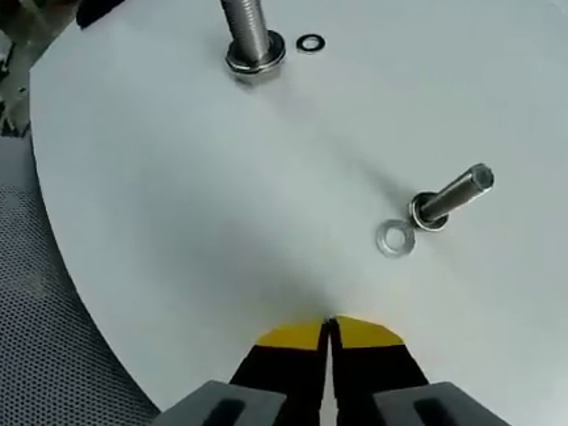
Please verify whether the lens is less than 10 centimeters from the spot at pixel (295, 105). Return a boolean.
False
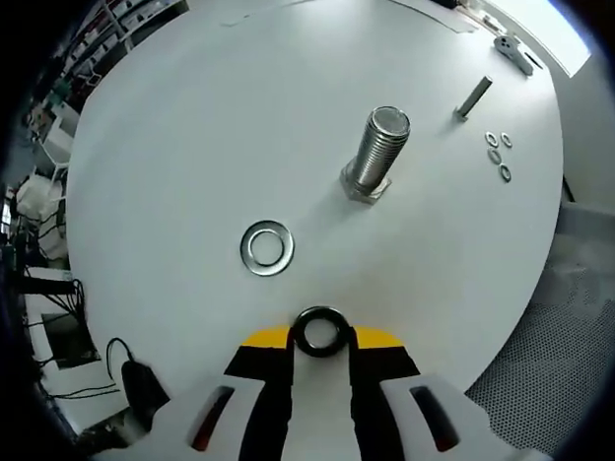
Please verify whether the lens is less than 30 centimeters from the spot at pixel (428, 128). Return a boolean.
True
